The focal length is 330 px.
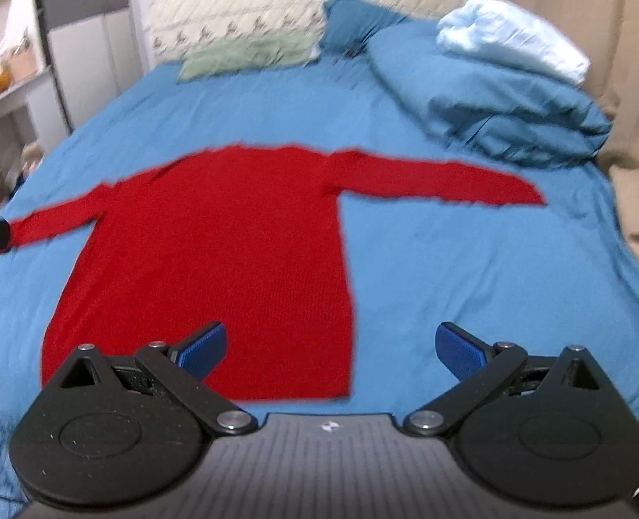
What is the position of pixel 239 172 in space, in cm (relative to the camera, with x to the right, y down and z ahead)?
(-16.6, -17.9, 64.7)

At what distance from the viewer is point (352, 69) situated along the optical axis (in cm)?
128.7

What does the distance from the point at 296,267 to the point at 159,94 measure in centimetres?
131.6

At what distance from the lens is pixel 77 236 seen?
534 millimetres

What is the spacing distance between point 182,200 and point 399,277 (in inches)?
16.78

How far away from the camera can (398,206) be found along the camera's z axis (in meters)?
0.538

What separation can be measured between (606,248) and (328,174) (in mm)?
583

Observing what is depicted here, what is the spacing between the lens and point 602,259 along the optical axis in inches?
16.81

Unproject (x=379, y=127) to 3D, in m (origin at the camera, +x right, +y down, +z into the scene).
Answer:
(0.156, -0.345, 0.792)

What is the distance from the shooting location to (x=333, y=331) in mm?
360

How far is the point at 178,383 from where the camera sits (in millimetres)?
71

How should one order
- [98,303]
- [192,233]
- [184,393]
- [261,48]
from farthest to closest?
[261,48], [192,233], [98,303], [184,393]

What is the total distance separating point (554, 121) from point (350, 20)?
1251 mm

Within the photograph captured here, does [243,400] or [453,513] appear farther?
[243,400]

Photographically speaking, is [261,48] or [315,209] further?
[261,48]

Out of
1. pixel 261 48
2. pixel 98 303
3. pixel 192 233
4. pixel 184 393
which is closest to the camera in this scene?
pixel 184 393

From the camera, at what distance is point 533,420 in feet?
0.163

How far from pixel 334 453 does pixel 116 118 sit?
1456 mm

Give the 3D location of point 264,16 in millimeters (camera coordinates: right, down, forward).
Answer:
(-318, -1354, 1432)

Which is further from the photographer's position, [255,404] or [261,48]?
[261,48]

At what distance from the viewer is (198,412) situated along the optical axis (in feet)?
0.201

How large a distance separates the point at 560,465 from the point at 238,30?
2.017 metres

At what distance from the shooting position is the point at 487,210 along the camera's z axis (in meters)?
0.523
